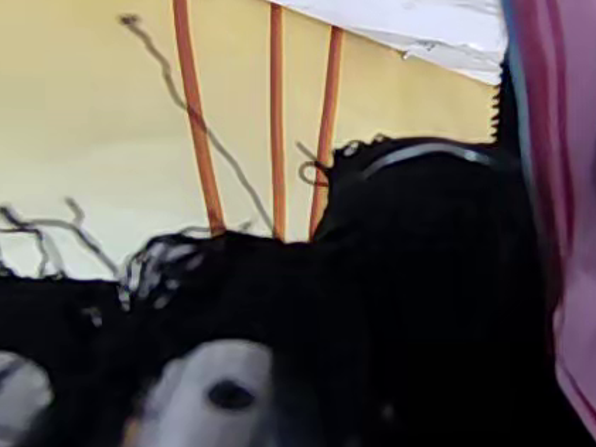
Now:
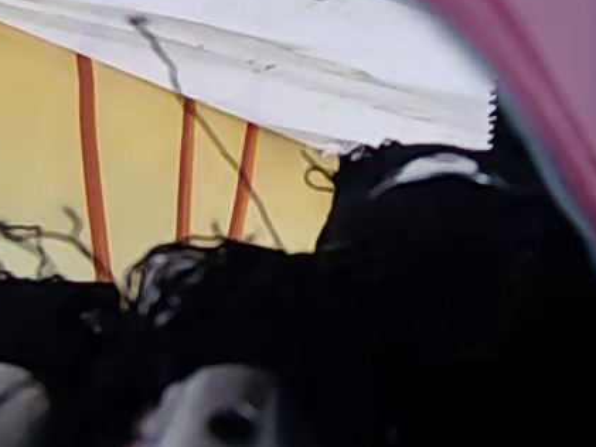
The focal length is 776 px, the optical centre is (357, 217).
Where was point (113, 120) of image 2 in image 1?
[206, 30]
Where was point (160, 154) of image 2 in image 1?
[251, 62]
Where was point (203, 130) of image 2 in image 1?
[290, 36]
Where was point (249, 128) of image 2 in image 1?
[334, 31]
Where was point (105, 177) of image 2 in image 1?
[201, 85]
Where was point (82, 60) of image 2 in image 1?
out of view
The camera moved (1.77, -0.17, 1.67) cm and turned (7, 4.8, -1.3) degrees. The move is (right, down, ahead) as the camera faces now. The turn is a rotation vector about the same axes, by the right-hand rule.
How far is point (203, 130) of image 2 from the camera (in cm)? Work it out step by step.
Match in image 1: (290, 36)
Lens distortion: small
Without the rotation = (290, 36) rotated by (-7, -4.8, 1.3) degrees = (229, 130)
Disparity in x = 229 − 203 = 26 px
Pixels from centre = 229 − 357 = -128 px
Depth = (focal length × move right − pixels from centre × move ahead) / disparity = (776 × 1.77 − (-128) × 1.67) / 26 = (1373.52 − (-213.76)) / 26 = 1587.28 / 26 = 61.0 cm
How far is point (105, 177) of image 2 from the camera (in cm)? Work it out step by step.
Match in image 1: (201, 85)
Lens distortion: small
Without the rotation = (201, 85) rotated by (-7, -4.8, 1.3) degrees = (137, 175)
Disparity in x = 137 − 105 = 32 px
Pixels from centre = 137 − 357 = -220 px
Depth = (focal length × move right − pixels from centre × move ahead) / disparity = (776 × 1.77 − (-220) × 1.67) / 32 = (1373.52 − (-367.4)) / 32 = 1740.92 / 32 = 54.4 cm
